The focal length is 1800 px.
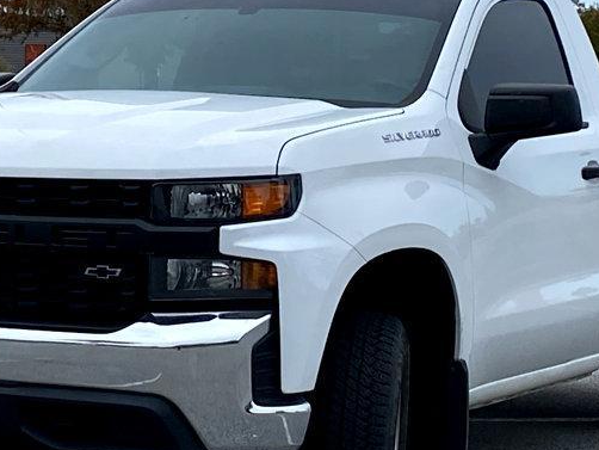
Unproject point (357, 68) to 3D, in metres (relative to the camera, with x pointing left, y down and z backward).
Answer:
(-0.20, -0.55, -6.36)

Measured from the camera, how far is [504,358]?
632 centimetres

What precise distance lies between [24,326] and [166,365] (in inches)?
17.1

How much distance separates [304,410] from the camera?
16.7 feet

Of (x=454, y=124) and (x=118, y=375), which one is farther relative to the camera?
(x=454, y=124)

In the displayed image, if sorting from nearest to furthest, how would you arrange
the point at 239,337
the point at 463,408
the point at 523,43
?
the point at 239,337 → the point at 463,408 → the point at 523,43

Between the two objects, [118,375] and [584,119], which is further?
[584,119]

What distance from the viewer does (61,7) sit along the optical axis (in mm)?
35316

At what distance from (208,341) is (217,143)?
0.57m

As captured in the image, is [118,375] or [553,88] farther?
[553,88]

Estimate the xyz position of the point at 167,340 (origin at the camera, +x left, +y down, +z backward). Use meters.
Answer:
(0.36, 0.32, -4.90)

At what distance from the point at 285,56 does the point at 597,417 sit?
3.16m

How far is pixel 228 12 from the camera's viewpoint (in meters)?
6.85

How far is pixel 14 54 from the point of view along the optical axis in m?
79.7

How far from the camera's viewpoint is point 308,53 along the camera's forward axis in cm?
648

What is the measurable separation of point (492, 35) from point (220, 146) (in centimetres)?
202

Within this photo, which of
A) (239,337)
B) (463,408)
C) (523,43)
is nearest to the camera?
(239,337)

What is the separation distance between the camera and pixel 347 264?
520 cm

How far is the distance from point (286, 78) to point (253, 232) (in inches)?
58.7

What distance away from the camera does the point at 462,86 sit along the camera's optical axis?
20.6 feet

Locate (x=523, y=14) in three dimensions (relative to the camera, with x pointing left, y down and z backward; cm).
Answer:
(-88, -82, -705)

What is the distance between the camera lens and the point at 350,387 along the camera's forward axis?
5.30 metres

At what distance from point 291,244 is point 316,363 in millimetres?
367
